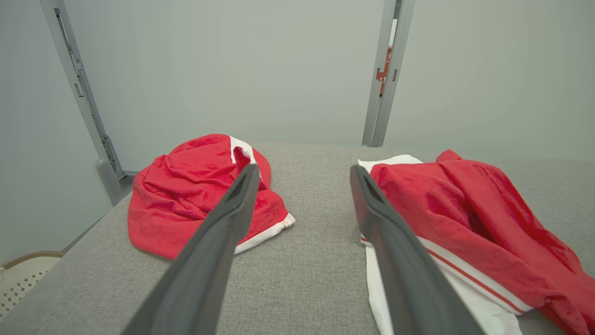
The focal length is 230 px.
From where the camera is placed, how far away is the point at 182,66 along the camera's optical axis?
2.350 feet

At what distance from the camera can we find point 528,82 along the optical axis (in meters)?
0.673

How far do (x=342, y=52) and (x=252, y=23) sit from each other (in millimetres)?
277

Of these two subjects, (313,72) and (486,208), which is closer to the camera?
(486,208)

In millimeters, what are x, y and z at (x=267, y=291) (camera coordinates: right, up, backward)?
(-27, -122, -210)

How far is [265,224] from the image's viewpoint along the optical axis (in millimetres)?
255

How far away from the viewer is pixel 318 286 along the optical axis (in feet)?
0.701

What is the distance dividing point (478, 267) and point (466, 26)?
70.3cm

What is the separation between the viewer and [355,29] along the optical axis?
644 millimetres

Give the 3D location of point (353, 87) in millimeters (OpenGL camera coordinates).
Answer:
(178, 232, -719)

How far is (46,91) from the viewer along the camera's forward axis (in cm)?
49.4

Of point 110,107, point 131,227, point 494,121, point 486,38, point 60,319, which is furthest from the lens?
point 110,107

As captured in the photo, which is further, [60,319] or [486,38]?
[486,38]

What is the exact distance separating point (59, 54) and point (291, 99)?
1.986 feet

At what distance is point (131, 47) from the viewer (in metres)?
0.697

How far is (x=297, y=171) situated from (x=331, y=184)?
0.064 metres

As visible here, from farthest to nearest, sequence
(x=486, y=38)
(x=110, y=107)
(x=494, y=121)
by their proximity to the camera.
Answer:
(x=110, y=107)
(x=494, y=121)
(x=486, y=38)

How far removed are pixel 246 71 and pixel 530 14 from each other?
2.731 feet

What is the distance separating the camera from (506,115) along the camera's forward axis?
0.727m

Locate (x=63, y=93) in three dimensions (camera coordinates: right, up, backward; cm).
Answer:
(-57.8, 16.5, -53.5)

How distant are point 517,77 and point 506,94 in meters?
0.055

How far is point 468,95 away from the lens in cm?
70.6

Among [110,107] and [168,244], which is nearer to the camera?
[168,244]
